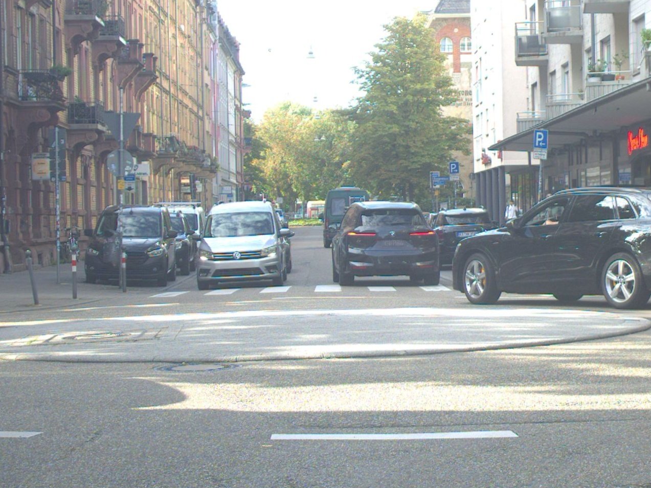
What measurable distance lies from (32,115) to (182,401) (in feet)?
116

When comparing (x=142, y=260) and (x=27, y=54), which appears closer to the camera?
(x=142, y=260)

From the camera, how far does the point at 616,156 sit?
166 feet

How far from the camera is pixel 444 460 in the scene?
1008cm

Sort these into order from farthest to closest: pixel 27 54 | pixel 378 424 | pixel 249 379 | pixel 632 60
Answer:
pixel 27 54, pixel 632 60, pixel 249 379, pixel 378 424

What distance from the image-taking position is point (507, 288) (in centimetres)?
2461

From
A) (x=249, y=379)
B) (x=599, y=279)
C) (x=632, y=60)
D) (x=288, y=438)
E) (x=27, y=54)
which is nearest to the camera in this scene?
(x=288, y=438)

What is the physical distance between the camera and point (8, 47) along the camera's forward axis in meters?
45.1

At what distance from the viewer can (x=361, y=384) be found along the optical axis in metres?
14.0

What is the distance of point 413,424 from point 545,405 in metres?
1.17

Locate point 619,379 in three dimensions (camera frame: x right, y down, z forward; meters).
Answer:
(2.34, 1.07, 13.92)

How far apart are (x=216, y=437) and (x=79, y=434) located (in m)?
0.92

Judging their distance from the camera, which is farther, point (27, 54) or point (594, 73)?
point (594, 73)

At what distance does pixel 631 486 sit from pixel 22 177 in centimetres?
3783

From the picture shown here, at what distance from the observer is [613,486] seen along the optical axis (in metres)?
9.05

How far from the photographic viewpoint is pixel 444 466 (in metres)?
9.79

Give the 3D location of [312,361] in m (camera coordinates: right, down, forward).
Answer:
(-0.12, 1.05, 15.75)

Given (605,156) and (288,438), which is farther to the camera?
(605,156)

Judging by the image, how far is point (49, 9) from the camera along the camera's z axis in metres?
50.3

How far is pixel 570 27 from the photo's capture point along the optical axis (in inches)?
2080

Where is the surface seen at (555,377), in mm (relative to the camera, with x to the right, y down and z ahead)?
(1839, 1060, 13976)

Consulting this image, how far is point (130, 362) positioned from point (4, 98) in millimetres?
28830

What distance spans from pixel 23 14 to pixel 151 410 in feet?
118
